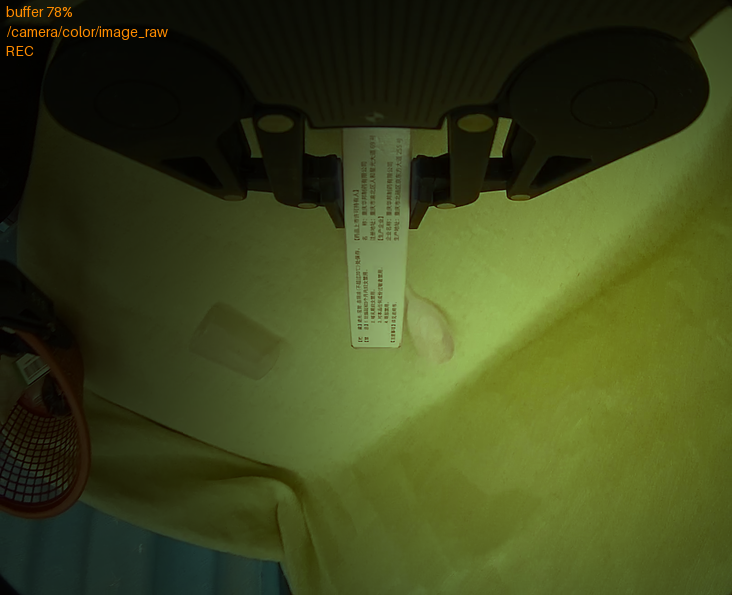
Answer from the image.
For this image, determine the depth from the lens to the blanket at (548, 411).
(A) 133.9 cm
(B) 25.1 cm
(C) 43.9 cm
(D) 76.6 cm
B
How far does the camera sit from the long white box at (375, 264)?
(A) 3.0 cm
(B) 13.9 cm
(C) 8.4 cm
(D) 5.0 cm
B
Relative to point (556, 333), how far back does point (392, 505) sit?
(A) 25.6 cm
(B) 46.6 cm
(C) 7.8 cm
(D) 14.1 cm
C
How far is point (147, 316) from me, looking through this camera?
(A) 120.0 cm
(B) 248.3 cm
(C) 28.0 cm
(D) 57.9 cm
C
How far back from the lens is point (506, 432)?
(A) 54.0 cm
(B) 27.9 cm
B
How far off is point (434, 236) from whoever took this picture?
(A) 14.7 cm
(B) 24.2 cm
B
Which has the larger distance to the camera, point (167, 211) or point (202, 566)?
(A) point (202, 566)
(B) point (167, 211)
A
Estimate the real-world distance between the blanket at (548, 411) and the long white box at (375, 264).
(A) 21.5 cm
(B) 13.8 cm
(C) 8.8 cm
A
